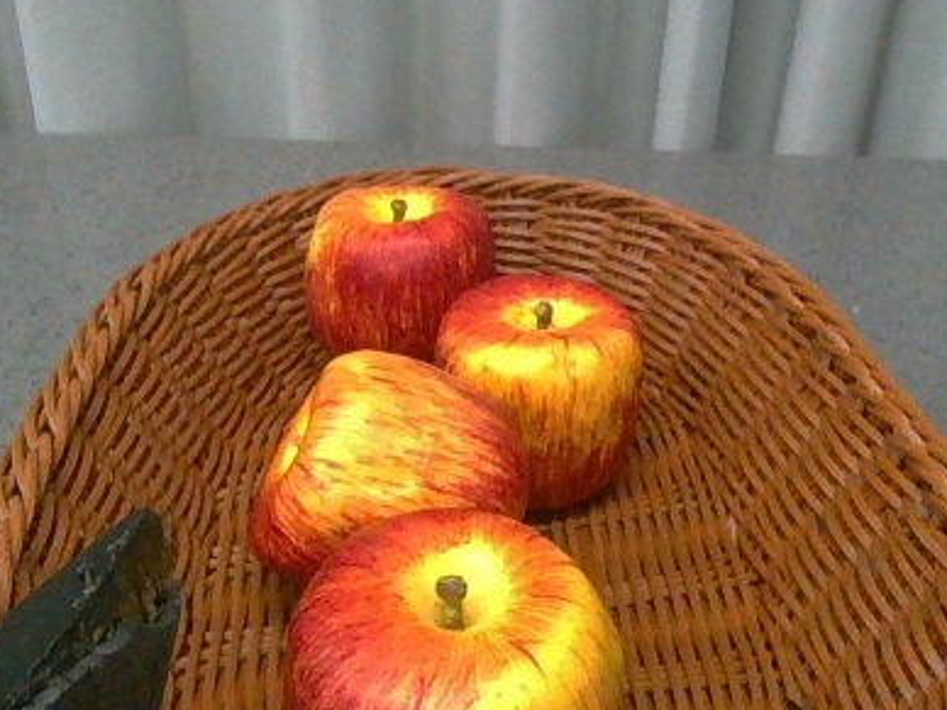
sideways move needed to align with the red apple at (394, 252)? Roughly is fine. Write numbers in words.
Left by three centimetres.
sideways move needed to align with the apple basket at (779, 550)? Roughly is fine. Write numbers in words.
Right by eight centimetres.
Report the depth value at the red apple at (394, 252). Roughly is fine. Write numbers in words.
Thirty-three centimetres.
